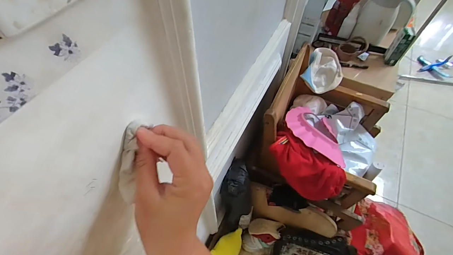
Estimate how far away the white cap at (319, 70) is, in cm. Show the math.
Endpoints: (334, 51), (313, 92)
Real size ≈ 17.7 cm
Size in the image = √((334 − 313)² + (92 − 51)²) = 46 px
Focal length ≈ 230 px
Depth = focal length × real size / size in the image = 230 × 17.7 / 46 = 88.5 cm
